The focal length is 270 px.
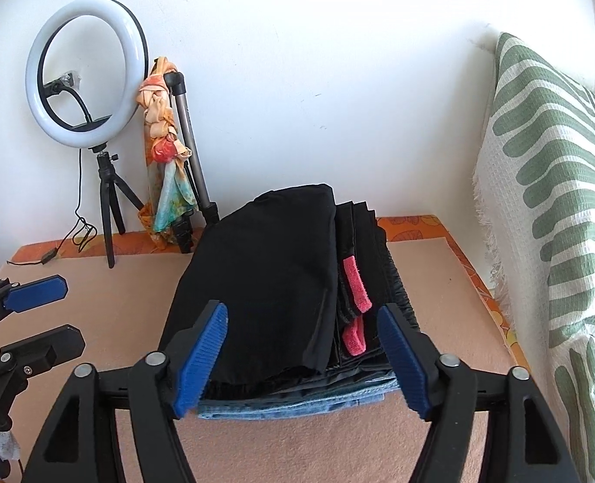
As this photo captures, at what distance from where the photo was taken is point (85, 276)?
390 millimetres

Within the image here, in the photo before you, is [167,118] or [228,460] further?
[167,118]

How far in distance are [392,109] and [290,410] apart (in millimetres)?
448

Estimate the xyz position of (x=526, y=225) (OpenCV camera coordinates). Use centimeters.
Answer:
(35.5, -2.3, 30.1)

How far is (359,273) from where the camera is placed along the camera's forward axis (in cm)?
24.9

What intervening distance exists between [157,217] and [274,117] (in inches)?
9.25

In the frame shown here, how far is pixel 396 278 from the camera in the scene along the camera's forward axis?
0.27m

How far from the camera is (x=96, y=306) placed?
339 mm

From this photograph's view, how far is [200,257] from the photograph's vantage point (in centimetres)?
29.5

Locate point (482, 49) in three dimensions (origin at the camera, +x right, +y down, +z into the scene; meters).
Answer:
(0.333, -0.346, 0.296)

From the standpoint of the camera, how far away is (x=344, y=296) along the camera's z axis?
0.21 m

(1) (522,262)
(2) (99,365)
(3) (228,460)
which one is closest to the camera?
(3) (228,460)

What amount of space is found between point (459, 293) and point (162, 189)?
0.46m

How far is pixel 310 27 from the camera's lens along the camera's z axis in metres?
0.30

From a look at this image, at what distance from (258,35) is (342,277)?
13.89 inches

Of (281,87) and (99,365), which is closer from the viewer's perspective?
(99,365)

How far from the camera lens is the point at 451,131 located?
0.40 meters

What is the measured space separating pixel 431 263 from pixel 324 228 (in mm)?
239

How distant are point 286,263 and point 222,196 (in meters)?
0.26

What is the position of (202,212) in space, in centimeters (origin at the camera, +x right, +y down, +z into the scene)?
(-16.0, -4.9, 42.9)

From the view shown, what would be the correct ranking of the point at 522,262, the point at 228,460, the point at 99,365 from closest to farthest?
the point at 228,460
the point at 99,365
the point at 522,262

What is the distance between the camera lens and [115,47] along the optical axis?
0.27 meters

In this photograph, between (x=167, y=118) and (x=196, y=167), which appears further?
(x=196, y=167)
